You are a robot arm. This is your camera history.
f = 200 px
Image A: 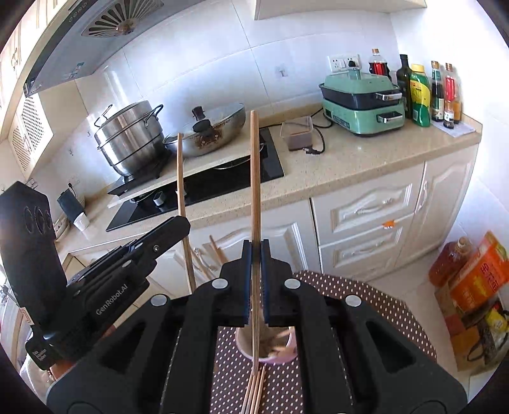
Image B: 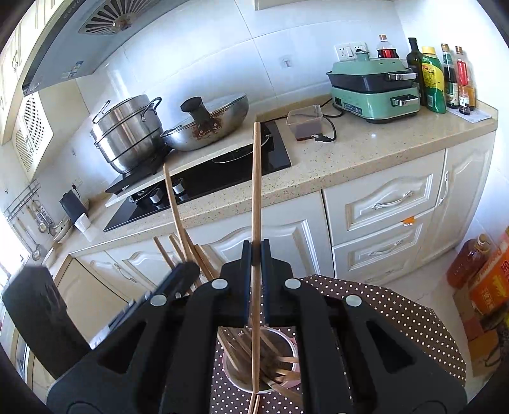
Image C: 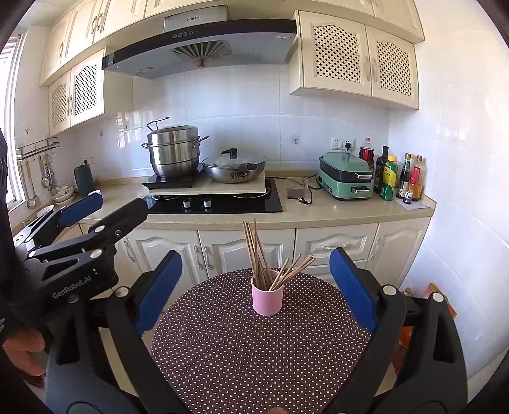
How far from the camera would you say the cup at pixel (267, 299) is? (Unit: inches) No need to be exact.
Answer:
Approx. 17 inches
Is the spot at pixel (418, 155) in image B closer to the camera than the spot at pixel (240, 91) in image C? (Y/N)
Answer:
Y
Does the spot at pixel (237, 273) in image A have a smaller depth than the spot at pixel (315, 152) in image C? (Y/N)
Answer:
Y
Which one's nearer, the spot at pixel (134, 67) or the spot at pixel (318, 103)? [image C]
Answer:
The spot at pixel (134, 67)
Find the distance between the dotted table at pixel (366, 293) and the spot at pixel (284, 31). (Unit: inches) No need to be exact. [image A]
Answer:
Approx. 39 inches
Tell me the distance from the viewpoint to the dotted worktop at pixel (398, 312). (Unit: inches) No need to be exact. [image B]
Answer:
Approx. 8 inches
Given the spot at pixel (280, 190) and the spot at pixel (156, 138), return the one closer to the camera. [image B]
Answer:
The spot at pixel (280, 190)
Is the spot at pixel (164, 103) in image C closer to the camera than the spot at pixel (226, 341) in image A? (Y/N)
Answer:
N
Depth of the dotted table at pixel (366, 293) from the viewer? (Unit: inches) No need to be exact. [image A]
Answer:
Approx. 11 inches
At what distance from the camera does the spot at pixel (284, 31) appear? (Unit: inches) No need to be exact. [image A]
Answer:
Approx. 25 inches
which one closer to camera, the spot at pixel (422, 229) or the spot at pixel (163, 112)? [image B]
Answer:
The spot at pixel (422, 229)
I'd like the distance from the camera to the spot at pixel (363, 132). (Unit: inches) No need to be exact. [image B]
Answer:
Approx. 18 inches
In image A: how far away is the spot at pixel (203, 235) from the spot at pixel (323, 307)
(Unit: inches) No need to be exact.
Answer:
Approx. 21 inches
